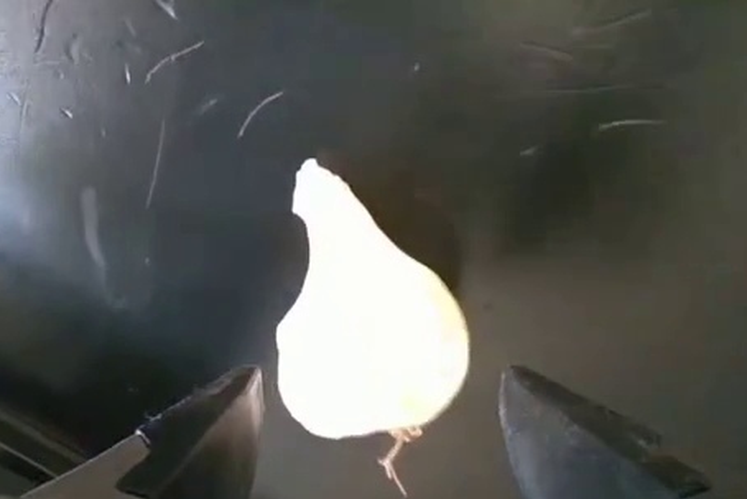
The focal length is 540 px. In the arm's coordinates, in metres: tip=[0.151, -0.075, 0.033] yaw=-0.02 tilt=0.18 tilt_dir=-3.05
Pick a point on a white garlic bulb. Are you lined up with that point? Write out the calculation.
White garlic bulb: at (369, 321)
Spot straight below the gripper: (389, 389)
Offset right in the image ≈ -0.005 m
Offset up in the image ≈ 0.012 m
Image right, in the arm's axes = (cos(yaw), sin(yaw)) = (cos(-0.02), sin(-0.02)) = (1.000, -0.020)
Image up, in the arm's axes = (-sin(yaw), cos(yaw)) = (0.020, 1.000)
Move = offset right × image right + offset up × image up = -0.005 × (1.000, -0.020) + 0.012 × (0.020, 1.000) = (-0.005, 0.012) m
Goal = tip + move = (0.151, -0.075) + (-0.005, 0.012) = (0.146, -0.063) m
Distance to move = √((-0.005)² + 0.012²) = 0.013 m
Lined up (within 0.02 m)? 0.013 < 0.02, so yes
